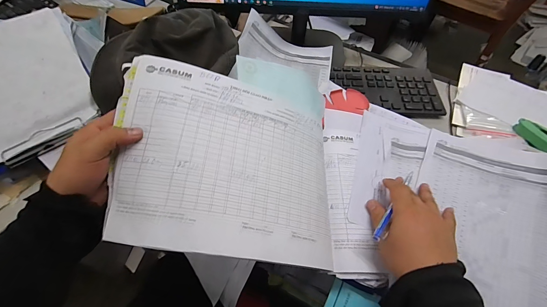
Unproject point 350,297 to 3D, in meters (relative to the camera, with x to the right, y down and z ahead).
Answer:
(0.099, 0.185, 0.359)

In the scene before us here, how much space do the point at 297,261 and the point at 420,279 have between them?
0.418 ft

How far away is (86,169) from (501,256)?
49.9 centimetres

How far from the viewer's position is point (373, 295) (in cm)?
35.0

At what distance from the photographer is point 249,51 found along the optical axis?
54.0 centimetres

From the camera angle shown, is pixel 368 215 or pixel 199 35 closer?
pixel 368 215

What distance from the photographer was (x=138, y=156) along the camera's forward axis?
29.4 cm

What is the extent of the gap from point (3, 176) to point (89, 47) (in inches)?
9.94

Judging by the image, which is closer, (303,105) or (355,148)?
(303,105)

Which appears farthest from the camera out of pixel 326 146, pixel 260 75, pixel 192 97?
pixel 326 146

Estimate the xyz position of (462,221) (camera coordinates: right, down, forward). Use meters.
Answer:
(0.261, 0.094, 0.385)

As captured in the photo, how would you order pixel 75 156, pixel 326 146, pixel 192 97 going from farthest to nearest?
pixel 326 146
pixel 192 97
pixel 75 156

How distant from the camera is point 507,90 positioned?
22.00 inches

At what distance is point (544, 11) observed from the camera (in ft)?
6.06

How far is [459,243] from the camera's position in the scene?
1.219 feet

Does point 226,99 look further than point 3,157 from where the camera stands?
No

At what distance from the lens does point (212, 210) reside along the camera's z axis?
28.5 centimetres

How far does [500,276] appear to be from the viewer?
348 millimetres

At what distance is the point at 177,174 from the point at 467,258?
37.6cm

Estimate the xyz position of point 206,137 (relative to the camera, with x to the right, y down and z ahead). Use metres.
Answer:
(-0.075, -0.017, 0.312)

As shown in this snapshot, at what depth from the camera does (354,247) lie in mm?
357

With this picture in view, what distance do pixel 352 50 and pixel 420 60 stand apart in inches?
37.12

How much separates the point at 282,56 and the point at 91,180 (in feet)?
1.42
